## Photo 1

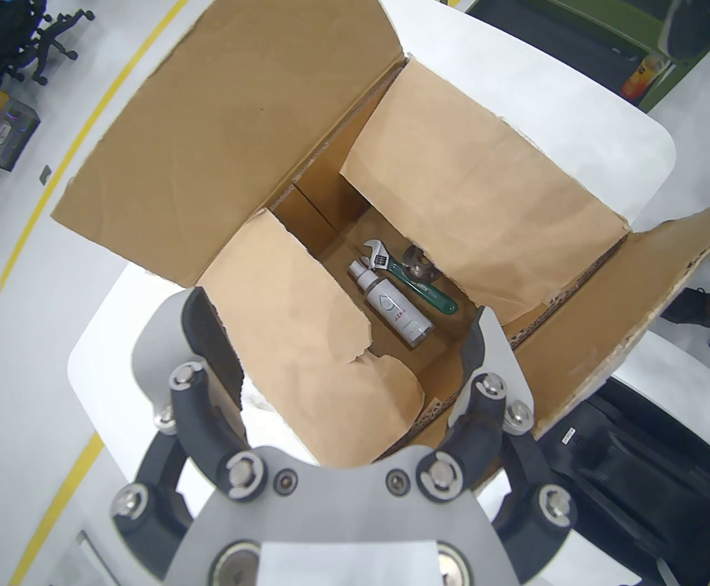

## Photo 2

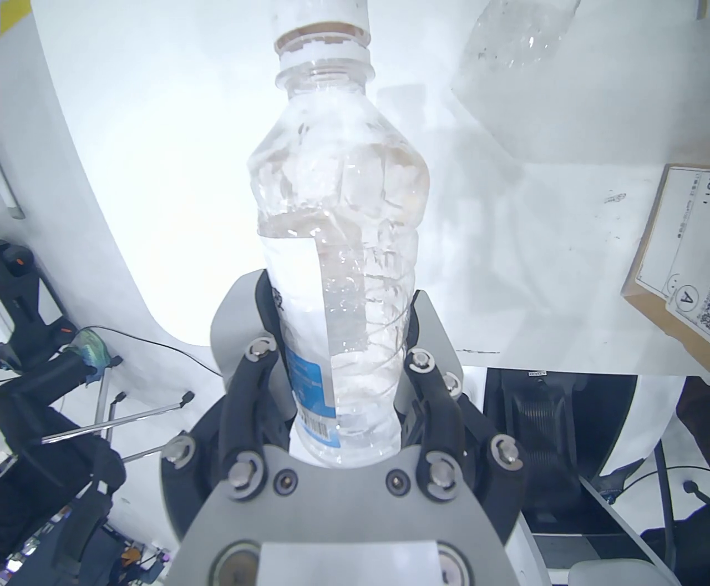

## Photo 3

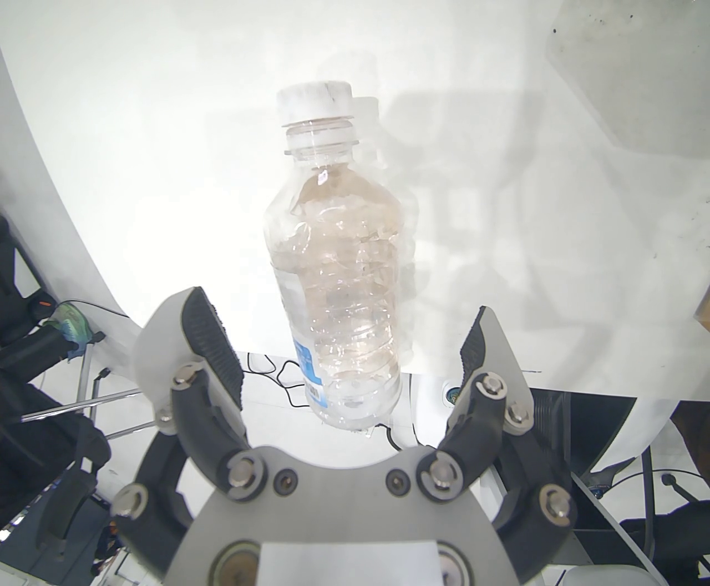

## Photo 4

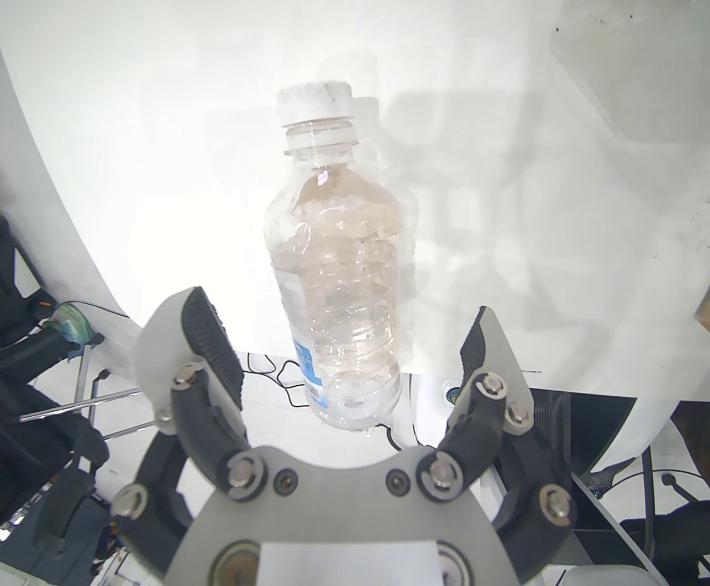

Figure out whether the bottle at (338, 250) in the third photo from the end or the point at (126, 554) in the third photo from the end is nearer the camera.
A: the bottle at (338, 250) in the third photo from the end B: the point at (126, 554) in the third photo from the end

A

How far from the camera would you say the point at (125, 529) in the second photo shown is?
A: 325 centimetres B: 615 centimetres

A

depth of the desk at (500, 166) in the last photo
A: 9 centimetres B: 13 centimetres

B

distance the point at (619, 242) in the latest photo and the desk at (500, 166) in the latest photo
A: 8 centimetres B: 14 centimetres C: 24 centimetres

A

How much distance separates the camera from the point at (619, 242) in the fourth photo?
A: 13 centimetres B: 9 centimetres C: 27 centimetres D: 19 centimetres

A

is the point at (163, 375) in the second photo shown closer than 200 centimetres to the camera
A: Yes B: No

A

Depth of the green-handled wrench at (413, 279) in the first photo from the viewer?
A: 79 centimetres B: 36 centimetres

B

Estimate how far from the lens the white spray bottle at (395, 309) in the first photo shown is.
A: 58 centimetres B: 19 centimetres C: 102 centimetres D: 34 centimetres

D

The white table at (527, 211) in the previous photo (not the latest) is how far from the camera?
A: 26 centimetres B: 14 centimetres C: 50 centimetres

B

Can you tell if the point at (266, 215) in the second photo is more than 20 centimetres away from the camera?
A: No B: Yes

A

